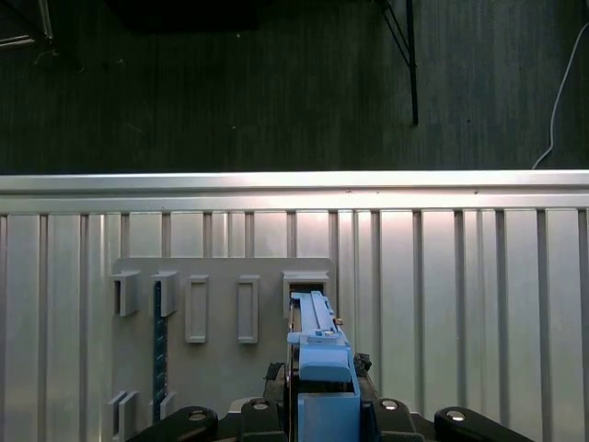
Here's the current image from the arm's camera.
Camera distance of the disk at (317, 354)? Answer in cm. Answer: 13.3 cm.
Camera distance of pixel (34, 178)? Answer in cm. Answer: 34.5 cm.
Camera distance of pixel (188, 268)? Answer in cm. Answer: 33.6 cm.
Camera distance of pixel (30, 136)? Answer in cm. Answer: 117.8 cm.
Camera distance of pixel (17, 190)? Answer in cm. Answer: 34.4 cm.
